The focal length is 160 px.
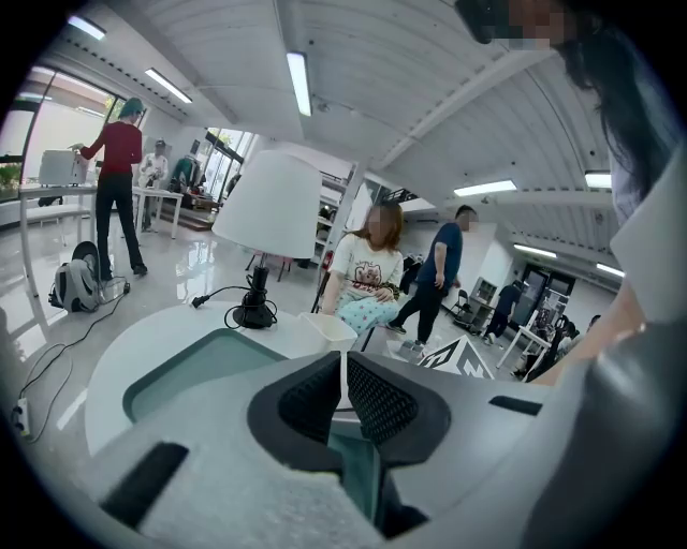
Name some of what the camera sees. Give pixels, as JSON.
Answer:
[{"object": "mat", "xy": [193, 369]}]

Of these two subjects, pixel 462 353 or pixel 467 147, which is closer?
pixel 462 353

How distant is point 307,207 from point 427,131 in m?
2.666

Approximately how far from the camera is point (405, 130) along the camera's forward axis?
78.43 inches

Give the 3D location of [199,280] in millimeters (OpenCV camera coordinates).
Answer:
(-1578, 72, 1426)

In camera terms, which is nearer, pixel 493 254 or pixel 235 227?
pixel 235 227

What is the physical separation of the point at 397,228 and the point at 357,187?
9.851ft

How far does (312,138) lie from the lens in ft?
10.029

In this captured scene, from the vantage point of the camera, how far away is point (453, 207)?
371.3cm

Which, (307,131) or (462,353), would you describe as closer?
(462,353)

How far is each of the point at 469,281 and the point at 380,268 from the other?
438.1 cm

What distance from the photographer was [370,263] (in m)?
0.922

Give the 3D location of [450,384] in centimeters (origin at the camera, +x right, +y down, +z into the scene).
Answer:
(5.1, 5.4, 6.1)

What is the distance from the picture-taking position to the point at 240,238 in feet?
0.729

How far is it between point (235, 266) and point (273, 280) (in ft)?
1.970

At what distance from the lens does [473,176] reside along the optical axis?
226.8cm

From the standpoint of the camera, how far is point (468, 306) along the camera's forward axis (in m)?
3.582

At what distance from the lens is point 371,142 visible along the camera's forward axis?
8.759 ft
